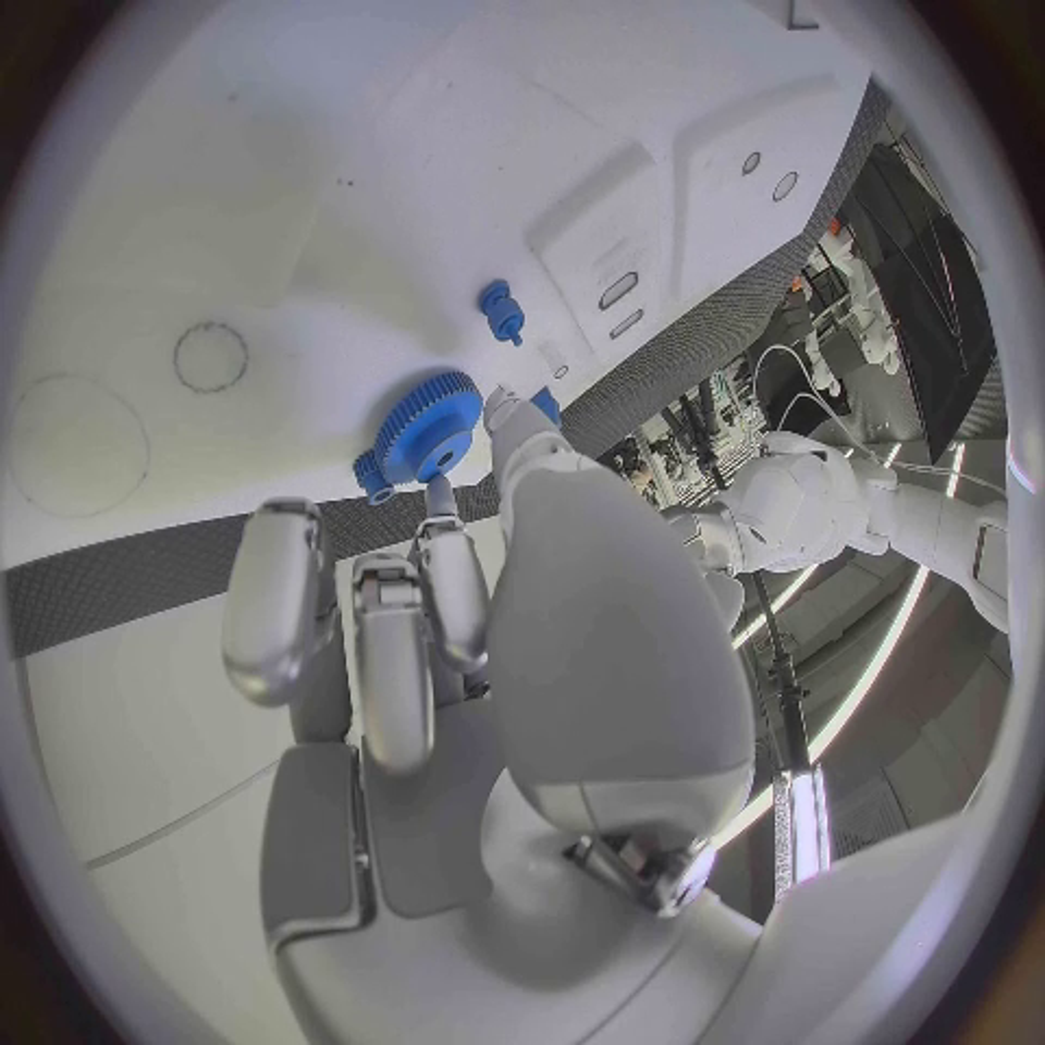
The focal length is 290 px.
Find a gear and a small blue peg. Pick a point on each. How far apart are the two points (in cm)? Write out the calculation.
Gear: at (419, 427), depth ≈ 13.6 cm
Small blue peg: at (503, 312), depth ≈ 10.4 cm
Gap in the image plane ≈ 5.1 cm
Depth gap = 13.6 - 10.4 = 3.2 cm
Distance = sqrt(gap in the image plane^2 + depth gap^2) = sqrt(5.1^2 + 3.2^2) = 6.0 cm
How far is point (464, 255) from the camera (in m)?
0.085
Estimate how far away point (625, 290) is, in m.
0.132
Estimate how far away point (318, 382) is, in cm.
9.4
